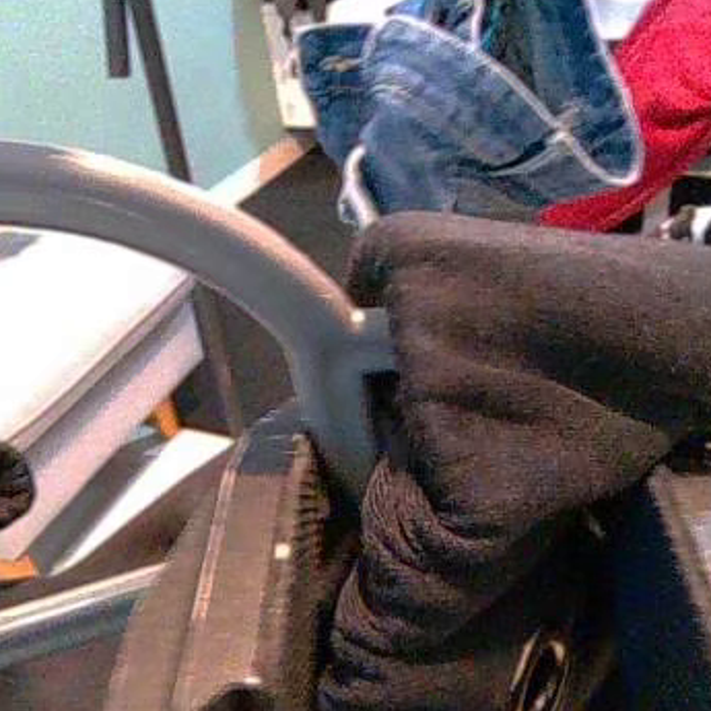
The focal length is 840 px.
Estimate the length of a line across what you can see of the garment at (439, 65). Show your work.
Actual span ≈ 17.6 cm
Endpoints: (316, 113), (587, 8)
Span in the image = √((587 - 316)² + (113 - 8)²) = 291 px
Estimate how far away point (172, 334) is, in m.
1.133
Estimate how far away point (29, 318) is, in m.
1.012
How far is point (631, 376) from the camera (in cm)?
7.8
